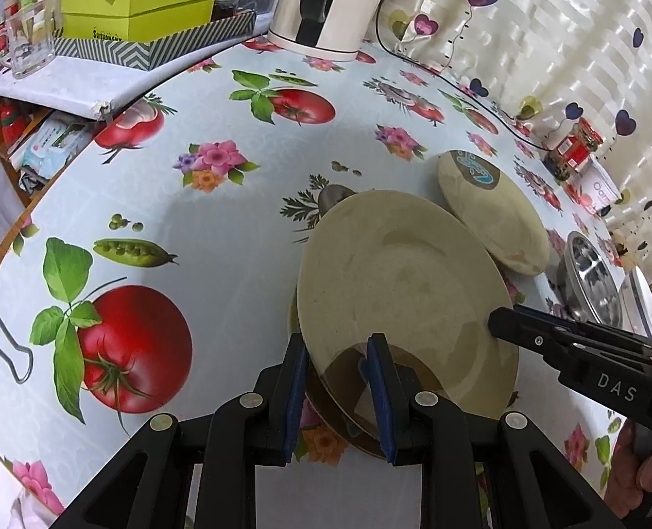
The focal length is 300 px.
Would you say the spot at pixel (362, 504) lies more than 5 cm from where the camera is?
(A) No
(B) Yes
(B)
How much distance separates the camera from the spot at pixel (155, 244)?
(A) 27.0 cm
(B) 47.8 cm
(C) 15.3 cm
(C)
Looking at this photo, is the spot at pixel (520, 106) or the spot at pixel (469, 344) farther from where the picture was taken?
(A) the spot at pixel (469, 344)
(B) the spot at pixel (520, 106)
(B)
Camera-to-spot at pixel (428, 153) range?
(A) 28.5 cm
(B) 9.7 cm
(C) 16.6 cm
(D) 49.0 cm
(A)
